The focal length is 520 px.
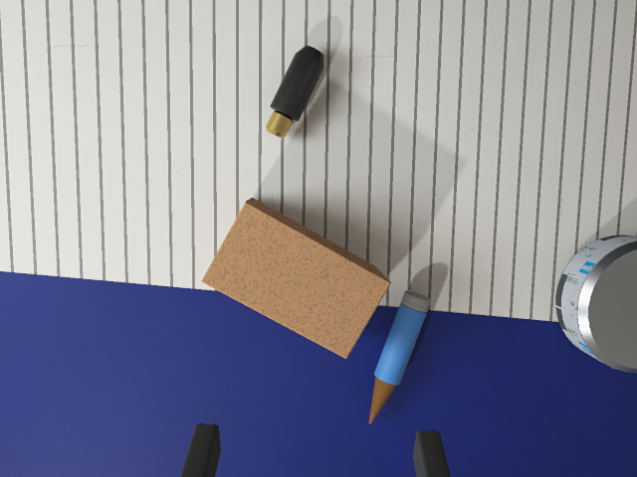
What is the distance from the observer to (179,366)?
1.111ft

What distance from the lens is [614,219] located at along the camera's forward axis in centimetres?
34.6

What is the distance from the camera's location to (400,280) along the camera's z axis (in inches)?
13.45

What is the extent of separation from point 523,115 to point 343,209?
13.1 centimetres

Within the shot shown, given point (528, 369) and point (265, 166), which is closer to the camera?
point (265, 166)

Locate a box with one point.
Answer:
(297, 277)

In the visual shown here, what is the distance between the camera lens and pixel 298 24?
0.318 meters

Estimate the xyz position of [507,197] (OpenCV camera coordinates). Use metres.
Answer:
(0.124, -0.027, 0.339)

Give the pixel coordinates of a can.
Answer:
[602,301]

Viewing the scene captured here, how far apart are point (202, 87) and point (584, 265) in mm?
264

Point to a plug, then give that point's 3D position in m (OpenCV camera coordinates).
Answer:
[295, 89], at (-0.014, -0.088, 0.304)

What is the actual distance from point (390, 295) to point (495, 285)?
0.071 m

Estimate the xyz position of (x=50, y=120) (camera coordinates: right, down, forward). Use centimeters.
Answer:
(-16.4, -7.2, 31.6)

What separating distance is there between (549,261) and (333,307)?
16.1cm

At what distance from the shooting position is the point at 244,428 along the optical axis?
346 millimetres

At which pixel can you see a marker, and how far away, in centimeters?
(398, 348), 32.8 centimeters

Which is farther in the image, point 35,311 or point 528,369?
point 528,369

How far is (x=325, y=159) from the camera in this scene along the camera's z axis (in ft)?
1.080

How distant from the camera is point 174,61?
12.46 inches

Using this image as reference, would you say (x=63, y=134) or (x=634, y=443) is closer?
(x=63, y=134)

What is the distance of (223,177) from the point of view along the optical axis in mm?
327
